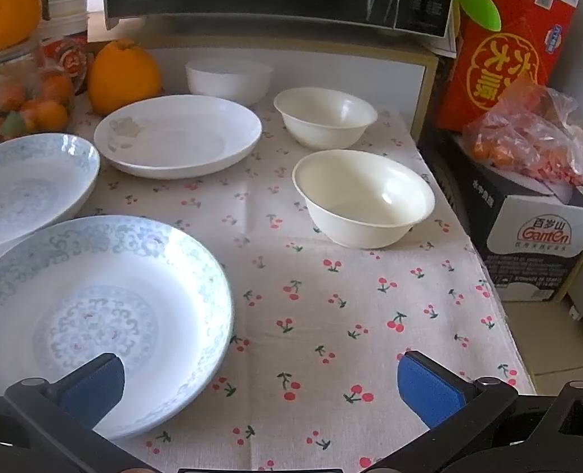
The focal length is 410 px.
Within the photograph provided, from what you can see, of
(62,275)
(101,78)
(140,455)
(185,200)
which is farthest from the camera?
(101,78)

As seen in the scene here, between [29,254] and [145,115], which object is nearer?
[29,254]

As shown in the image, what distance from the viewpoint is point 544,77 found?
659 mm

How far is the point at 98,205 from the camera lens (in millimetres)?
339

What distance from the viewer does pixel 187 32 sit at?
523 millimetres

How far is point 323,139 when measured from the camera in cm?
42.6

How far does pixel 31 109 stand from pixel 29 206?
5.60 inches

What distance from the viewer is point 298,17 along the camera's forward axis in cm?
47.3

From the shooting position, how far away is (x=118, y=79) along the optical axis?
0.430 meters

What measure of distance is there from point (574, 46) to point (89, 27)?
0.890 metres

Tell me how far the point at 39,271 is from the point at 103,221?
0.198 ft

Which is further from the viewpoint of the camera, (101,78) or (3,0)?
(101,78)

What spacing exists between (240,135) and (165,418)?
0.323 m

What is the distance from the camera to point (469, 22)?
1.967ft

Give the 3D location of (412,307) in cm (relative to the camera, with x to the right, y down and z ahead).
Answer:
(8.6, 4.9, 28.6)

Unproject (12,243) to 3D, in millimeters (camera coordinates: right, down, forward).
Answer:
(-199, 3, 253)

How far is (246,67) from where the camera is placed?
0.547 metres

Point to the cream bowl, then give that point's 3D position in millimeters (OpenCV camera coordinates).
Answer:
(365, 199), at (66, -33, 371)
